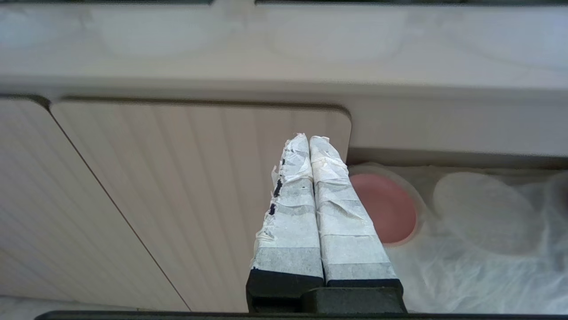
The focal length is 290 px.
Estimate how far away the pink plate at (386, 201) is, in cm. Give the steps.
True size ~ 18.8 cm
Opposite edges: (372, 174), (407, 240)
Apparent size = sqrt((407 - 372)**2 + (240 - 174)**2) = 75 px
Depth = focal length * true size / apparent size = 290 * 18.8 / 75 = 72.7 cm
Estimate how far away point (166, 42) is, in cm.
41.0
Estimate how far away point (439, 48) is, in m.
0.381
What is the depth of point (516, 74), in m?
0.328
